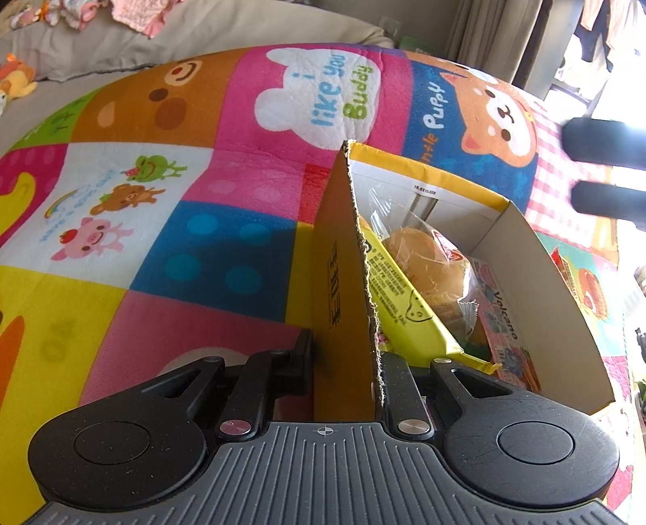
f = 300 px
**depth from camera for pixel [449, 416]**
It's 6.9 centimeters away.

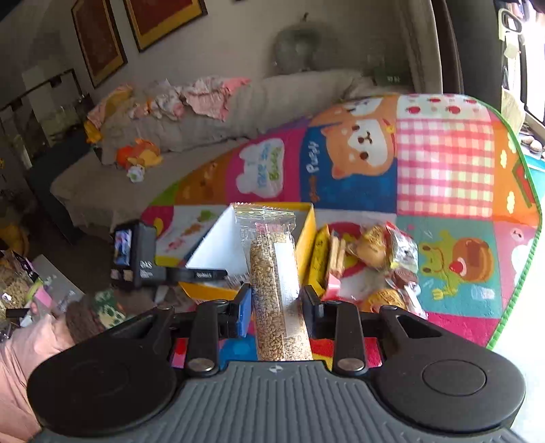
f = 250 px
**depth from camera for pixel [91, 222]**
It's 144.2 centimeters away.

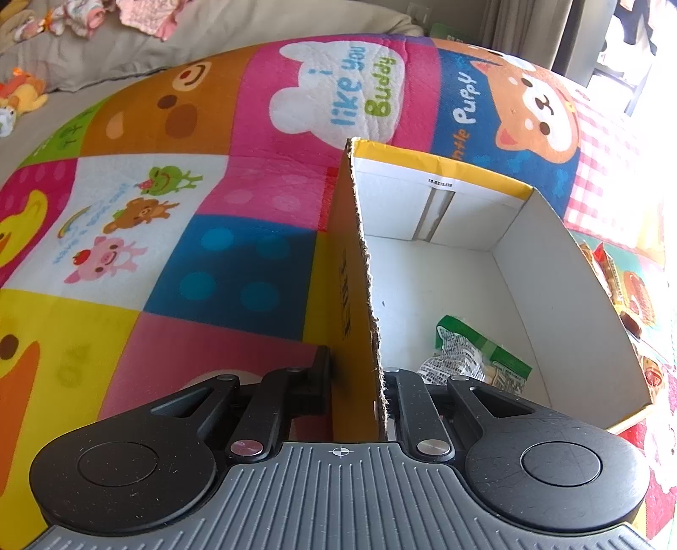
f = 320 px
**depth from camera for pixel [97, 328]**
It's 14.6 centimeters away.

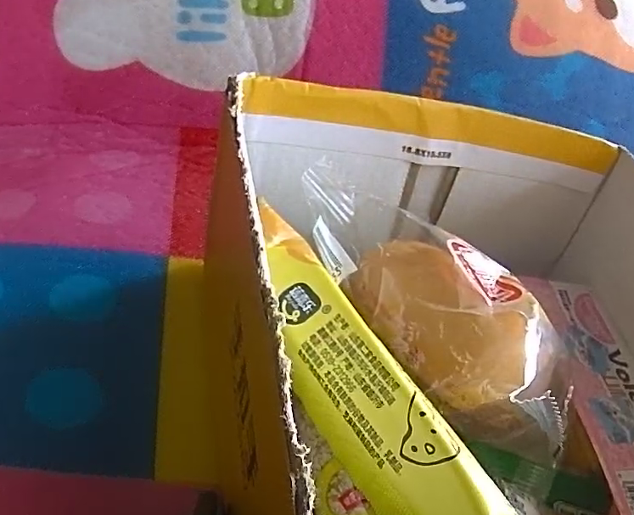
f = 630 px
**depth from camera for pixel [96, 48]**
It's 28.3 centimeters away.

